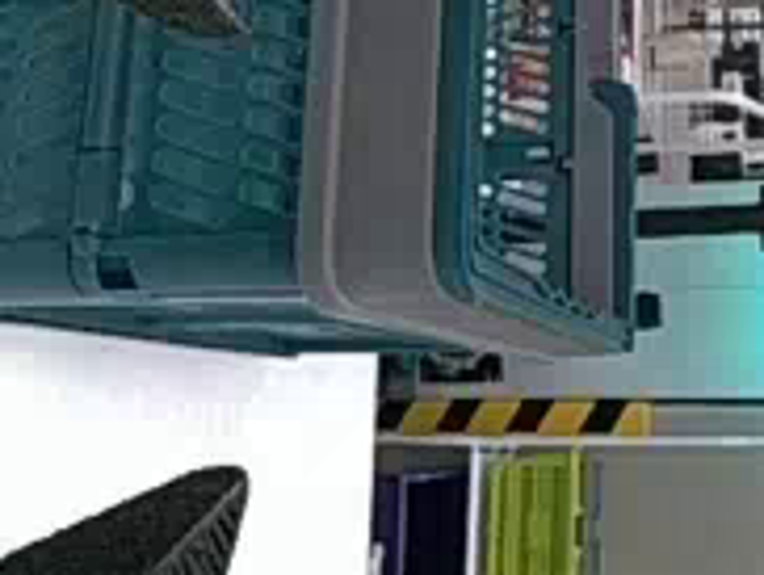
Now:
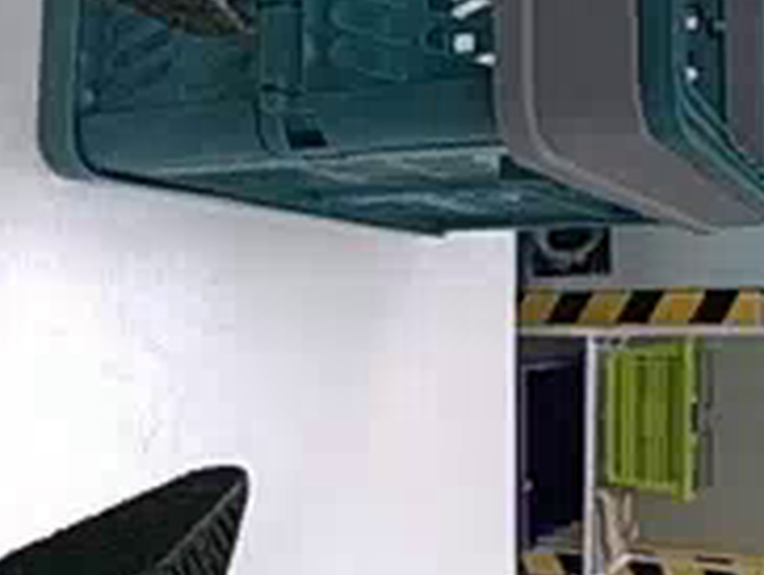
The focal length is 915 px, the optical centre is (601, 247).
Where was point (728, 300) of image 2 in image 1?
[617, 409]
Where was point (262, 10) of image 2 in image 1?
[85, 155]
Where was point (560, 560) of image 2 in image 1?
out of view
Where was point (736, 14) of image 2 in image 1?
[584, 153]
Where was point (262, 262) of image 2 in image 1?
[89, 388]
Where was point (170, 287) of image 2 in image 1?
out of view
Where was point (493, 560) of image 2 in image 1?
out of view
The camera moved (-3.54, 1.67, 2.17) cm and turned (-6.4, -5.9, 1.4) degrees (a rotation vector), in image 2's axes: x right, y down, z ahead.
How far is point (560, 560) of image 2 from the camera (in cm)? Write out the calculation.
In image 1: out of view, so can't triangulate
Depth by eye ≈ 209.4 cm
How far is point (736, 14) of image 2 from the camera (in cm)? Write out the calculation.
In image 1: (584, 153)
Lens distortion: small
Without the rotation = (584, 153) rotated by (6.4, 5.9, -1.4) degrees = (675, 47)
Parallax in x = 675 - 736 = -61 px
Pixels from centre = 675 - 601 = 74 px
Depth = (focal length * move right - pixels from centre * move ahead) / parallax = (915 * (-3.54) - 74 * 2.17) / (-61) = (-3239.1 - 160.58) / (-61) = -3399.68 / (-61) = 55.7 cm
